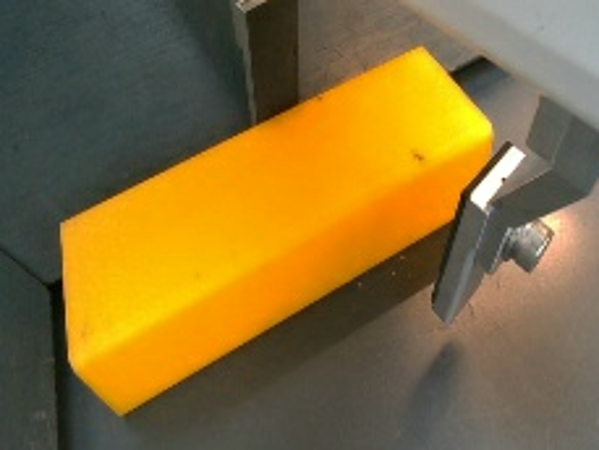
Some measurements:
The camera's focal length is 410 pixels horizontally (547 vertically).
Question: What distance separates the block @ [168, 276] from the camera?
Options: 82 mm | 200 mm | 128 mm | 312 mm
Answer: 128 mm

